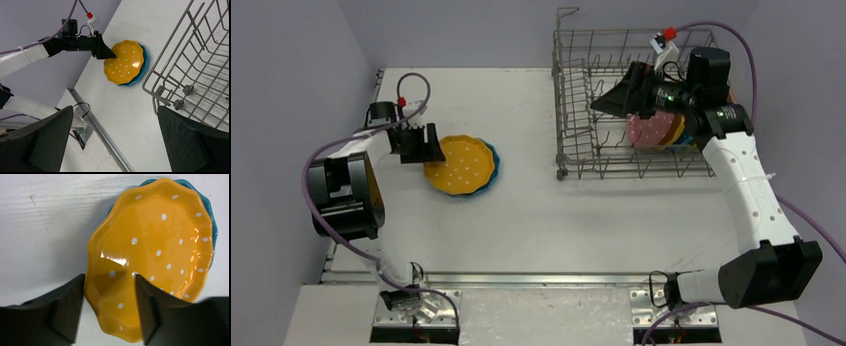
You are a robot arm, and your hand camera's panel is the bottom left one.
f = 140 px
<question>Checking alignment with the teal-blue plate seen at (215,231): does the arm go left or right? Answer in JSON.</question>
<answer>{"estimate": "right"}</answer>
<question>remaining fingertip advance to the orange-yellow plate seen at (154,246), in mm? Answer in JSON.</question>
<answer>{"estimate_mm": 42}</answer>
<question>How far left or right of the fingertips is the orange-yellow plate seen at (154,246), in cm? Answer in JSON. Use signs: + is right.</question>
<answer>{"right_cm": 5.3}</answer>
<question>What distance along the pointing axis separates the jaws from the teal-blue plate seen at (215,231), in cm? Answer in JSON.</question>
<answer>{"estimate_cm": 7.7}</answer>
